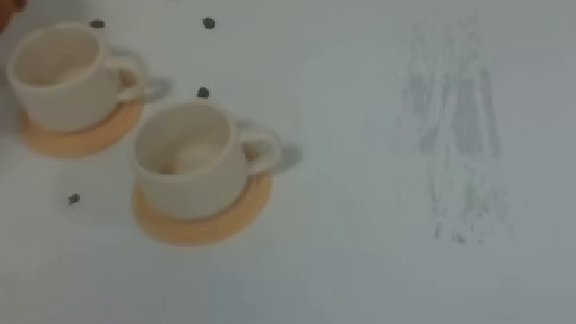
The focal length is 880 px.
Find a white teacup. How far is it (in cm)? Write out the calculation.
Location: (206, 183)
Opposite edges: (147, 199), (235, 120)
Apparent span = √((235 − 147)² + (199 − 120)²) = 118 px
Real span ≈ 5.8 cm
Distance = focal length × real span / apparent span = 880 × 5.8 / 118 = 43.3 cm
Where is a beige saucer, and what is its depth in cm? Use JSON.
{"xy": [204, 231], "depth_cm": 44.7}
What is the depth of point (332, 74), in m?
0.515
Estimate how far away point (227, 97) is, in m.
0.513
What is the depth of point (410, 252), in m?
0.426
